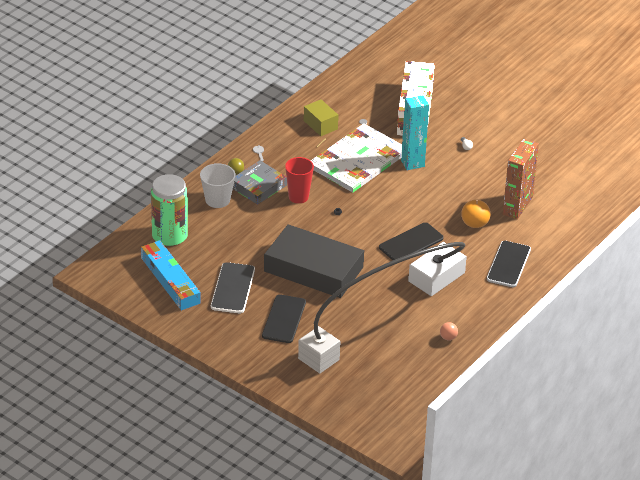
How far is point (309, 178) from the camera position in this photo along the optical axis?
5.495 m

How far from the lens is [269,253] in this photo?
532.4 centimetres

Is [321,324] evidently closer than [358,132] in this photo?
Yes

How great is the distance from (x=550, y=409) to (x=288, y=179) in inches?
32.65

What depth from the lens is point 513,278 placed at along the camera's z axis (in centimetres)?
535.0

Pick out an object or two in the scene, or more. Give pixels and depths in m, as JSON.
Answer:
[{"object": "box", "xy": [313, 260], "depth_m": 5.310}, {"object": "ball", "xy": [448, 331], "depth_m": 5.176}]

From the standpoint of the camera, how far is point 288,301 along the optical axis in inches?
207.56

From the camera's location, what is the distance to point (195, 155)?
7150mm

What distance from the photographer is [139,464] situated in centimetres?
617.8

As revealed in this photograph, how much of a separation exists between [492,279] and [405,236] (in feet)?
0.788

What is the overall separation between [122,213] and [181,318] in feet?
5.723

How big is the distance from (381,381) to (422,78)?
39.23 inches

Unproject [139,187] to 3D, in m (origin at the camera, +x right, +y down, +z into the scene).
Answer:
(-0.537, -0.156, 7.029)

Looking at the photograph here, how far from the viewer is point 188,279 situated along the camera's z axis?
5278mm

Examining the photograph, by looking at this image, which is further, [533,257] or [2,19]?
[2,19]

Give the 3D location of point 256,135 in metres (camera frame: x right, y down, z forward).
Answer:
(-0.154, -0.254, 5.730)

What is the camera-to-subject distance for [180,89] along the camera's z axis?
7.395m

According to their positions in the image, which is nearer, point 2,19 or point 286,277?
point 286,277
